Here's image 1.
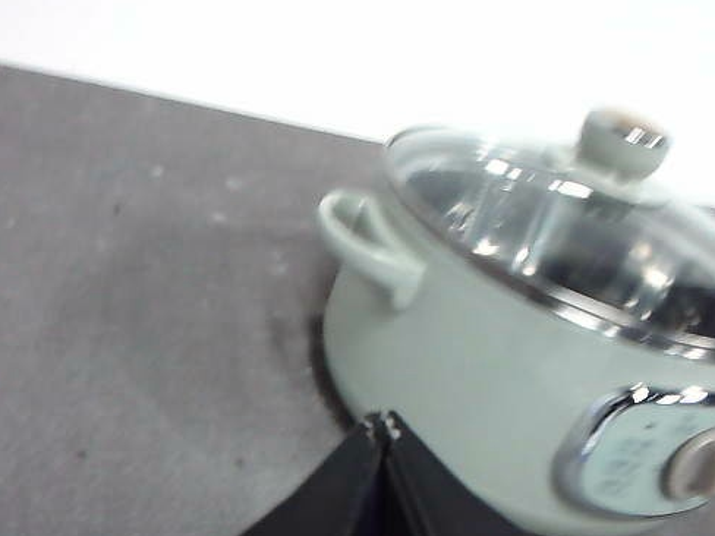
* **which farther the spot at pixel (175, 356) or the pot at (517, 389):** the spot at pixel (175, 356)
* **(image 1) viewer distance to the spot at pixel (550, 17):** 83.0 centimetres
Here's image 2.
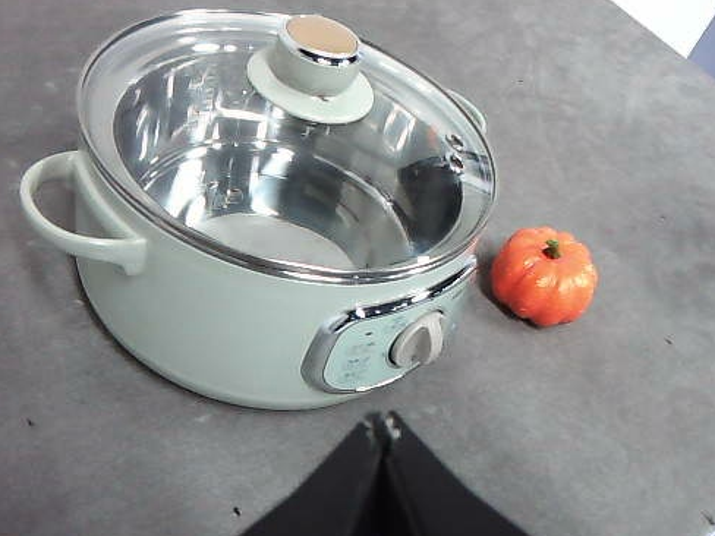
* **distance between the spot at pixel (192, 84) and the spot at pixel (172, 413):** 20.8 centimetres
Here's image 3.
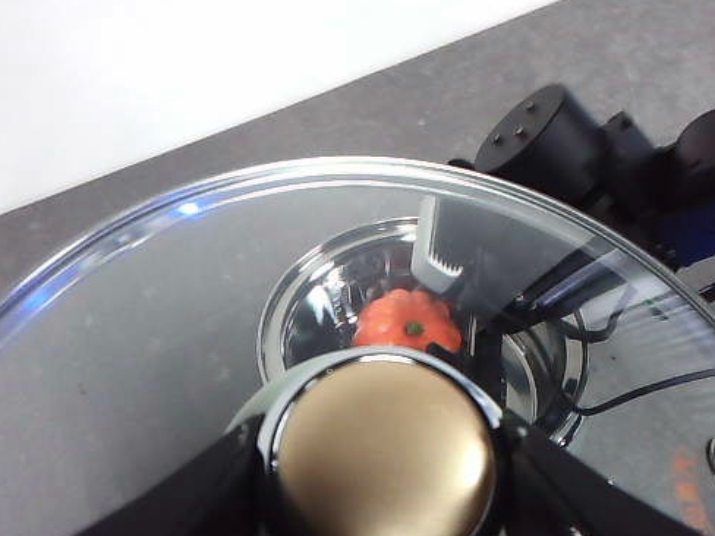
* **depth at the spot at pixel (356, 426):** 10.8 centimetres
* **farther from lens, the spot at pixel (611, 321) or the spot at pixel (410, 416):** the spot at pixel (611, 321)
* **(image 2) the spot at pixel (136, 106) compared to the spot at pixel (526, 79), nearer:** the spot at pixel (136, 106)
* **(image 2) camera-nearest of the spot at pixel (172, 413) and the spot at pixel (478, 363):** the spot at pixel (172, 413)
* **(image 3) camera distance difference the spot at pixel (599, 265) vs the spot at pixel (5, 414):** 3.1 centimetres
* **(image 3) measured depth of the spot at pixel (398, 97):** 92.9 centimetres
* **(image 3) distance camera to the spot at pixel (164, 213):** 19.7 centimetres
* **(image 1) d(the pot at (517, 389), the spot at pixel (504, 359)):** 1.5 centimetres
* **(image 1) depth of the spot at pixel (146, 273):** 45.7 centimetres
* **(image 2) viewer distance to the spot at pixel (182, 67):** 42.8 centimetres
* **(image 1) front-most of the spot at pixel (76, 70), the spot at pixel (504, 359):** the spot at pixel (504, 359)
